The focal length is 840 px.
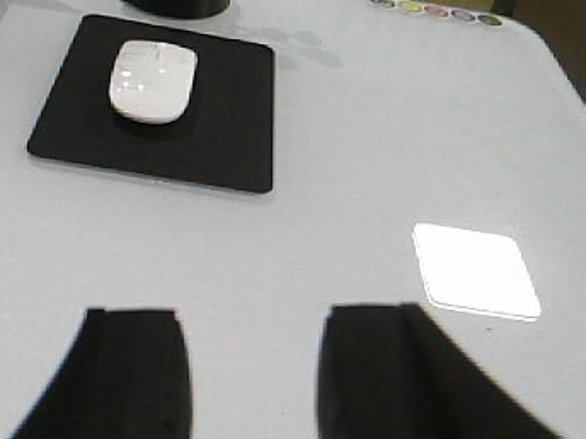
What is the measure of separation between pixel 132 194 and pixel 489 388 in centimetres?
44.8

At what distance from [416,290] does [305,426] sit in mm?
130

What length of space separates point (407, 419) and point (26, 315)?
372mm

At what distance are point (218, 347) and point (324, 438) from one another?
1.143 ft

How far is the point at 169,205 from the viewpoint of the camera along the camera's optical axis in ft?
1.720

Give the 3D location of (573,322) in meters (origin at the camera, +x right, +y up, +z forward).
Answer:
(0.167, -0.061, 0.528)

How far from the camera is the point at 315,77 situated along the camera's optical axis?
691mm

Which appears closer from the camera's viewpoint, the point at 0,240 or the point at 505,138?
the point at 0,240

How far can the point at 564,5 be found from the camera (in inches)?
60.41

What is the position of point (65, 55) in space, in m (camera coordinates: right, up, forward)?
(-0.176, 0.127, 0.633)

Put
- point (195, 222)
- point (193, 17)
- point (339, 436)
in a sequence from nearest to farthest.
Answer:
point (339, 436)
point (195, 222)
point (193, 17)

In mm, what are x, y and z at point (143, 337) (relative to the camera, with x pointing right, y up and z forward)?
(-18, -14, 103)

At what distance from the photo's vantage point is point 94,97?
59.2 centimetres

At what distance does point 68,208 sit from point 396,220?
21.3 cm

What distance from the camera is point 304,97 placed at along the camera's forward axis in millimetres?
661

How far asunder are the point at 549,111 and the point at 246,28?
27.1 centimetres

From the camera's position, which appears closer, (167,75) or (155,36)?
(167,75)

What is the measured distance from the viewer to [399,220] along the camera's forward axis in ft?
1.858

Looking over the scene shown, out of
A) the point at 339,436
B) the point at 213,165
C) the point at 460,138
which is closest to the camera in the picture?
the point at 339,436

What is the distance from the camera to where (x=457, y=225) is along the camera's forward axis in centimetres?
57.7

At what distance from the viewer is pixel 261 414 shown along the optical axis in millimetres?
422

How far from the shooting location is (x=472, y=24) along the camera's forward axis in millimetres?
842

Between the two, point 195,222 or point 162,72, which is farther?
point 162,72
